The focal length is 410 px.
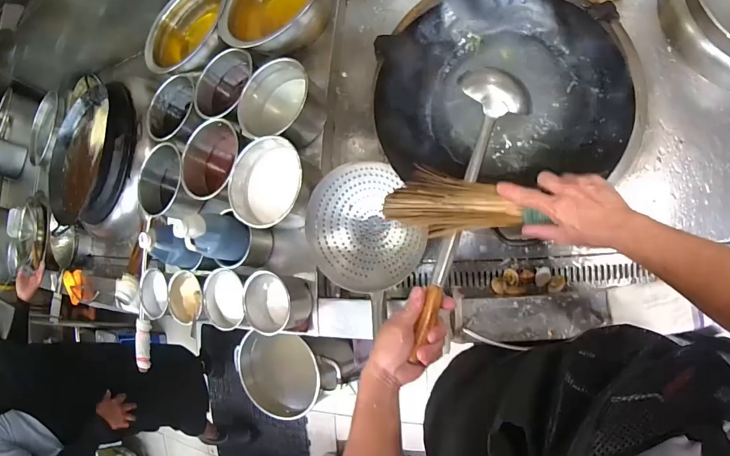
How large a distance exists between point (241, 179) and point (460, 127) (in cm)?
45.3

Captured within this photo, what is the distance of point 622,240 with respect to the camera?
1.277 feet

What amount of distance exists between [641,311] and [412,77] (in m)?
0.573

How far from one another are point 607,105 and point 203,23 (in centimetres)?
100.3

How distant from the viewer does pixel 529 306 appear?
2.126ft

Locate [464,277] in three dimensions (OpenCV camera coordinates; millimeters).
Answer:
(191, 96, 769)

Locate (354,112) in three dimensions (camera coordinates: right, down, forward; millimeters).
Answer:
(-30, -260, 900)

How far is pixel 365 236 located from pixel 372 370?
1.097 feet

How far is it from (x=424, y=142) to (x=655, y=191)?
0.456m

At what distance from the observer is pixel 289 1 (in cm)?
84.9

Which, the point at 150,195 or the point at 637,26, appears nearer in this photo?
the point at 637,26

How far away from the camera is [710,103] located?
1.892 feet

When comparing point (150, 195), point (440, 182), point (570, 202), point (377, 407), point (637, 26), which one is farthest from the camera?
point (150, 195)

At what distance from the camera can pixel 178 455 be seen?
1870 millimetres

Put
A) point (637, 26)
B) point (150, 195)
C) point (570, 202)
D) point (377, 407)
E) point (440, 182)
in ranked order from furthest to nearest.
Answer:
1. point (150, 195)
2. point (637, 26)
3. point (440, 182)
4. point (377, 407)
5. point (570, 202)

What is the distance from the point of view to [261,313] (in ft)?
2.645

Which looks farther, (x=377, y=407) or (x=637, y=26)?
(x=637, y=26)

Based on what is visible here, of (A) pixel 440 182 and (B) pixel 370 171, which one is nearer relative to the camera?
(A) pixel 440 182

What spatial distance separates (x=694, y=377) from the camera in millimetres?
244

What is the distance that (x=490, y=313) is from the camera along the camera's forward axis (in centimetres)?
66.9

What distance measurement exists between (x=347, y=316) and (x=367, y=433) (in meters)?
0.382

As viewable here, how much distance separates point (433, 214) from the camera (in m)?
0.556

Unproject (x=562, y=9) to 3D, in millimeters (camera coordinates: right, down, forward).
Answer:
(343, -400, 597)
